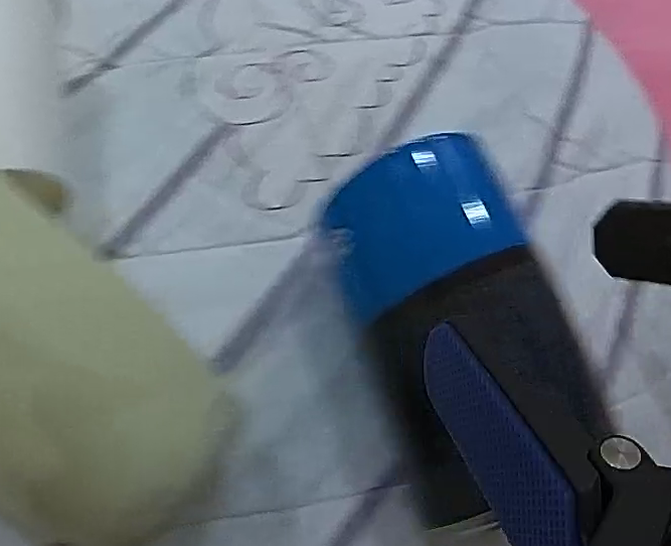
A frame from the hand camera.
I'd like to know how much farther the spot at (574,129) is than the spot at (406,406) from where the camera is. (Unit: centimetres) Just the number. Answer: 11.0
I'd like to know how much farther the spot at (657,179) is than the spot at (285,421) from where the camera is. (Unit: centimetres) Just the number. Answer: 7.9
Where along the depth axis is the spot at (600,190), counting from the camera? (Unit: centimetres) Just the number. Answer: 27.0
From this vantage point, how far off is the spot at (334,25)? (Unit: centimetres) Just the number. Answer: 28.7
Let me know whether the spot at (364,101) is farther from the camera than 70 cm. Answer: no
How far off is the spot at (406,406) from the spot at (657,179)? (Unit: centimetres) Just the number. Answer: 19.5
